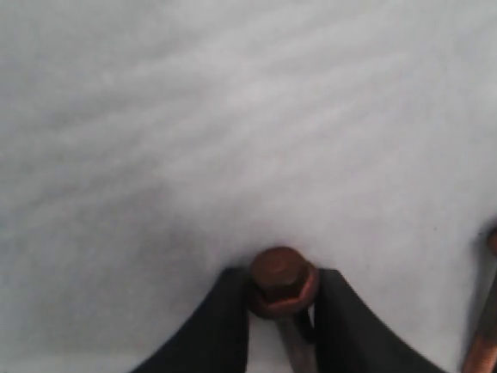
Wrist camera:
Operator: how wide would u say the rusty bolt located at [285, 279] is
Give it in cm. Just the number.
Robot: 1.6
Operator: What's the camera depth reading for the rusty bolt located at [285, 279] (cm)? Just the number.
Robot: 10.1
